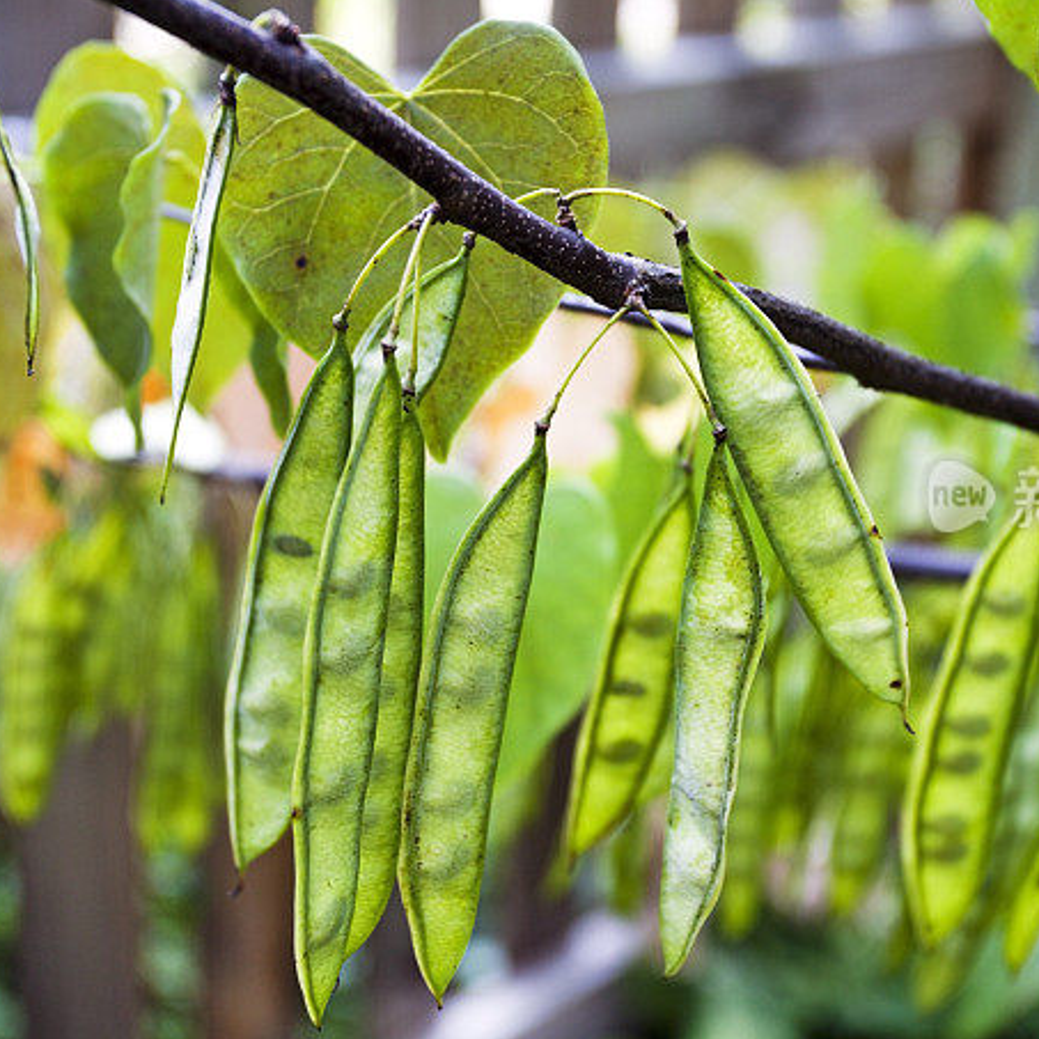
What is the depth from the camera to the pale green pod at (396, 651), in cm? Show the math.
Edge pixels: (414, 414), (357, 948)
Actual span across the line of sight ≈ 10.7 cm
Apparent span = √((414 - 357)² + (948 - 414)²) = 537 px
Focal length ≈ 1450 px
Depth = focal length × actual span / apparent span = 1450 × 10.7 / 537 = 28.9 cm
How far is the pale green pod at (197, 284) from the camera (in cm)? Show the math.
Edge pixels: (231, 72), (161, 497)
Actual span across the line of sight ≈ 8.5 cm
Apparent span = √((231 - 161)² + (497 - 72)²) = 431 px
Depth = focal length × actual span / apparent span = 1450 × 8.5 / 431 = 28.6 cm
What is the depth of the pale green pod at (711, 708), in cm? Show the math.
Edge pixels: (728, 459), (665, 974)
Actual span across the line of sight ≈ 10.3 cm
Apparent span = √((728 - 665)² + (974 - 459)²) = 519 px
Depth = focal length × actual span / apparent span = 1450 × 10.3 / 519 = 28.8 cm
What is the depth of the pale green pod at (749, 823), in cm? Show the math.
Edge pixels: (769, 675), (732, 941)
Actual span across the line of sight ≈ 11.2 cm
Apparent span = √((769 - 732)² + (941 - 675)²) = 269 px
Depth = focal length × actual span / apparent span = 1450 × 11.2 / 269 = 60.4 cm
